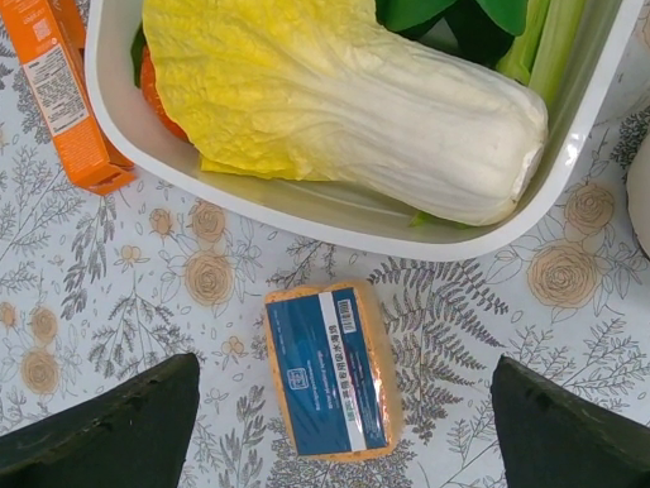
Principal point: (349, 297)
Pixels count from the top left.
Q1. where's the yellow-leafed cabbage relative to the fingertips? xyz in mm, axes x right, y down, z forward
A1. (-18, -115, 113)

